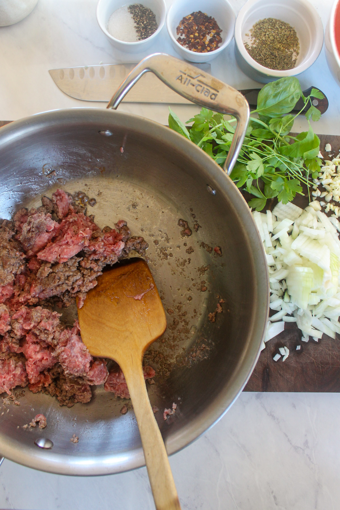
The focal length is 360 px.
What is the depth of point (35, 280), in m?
0.372
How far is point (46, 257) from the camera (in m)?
0.367
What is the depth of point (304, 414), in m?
0.441
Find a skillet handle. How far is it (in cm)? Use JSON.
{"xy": [193, 93], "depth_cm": 32.6}
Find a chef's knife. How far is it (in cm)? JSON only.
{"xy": [142, 90], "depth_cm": 42.8}
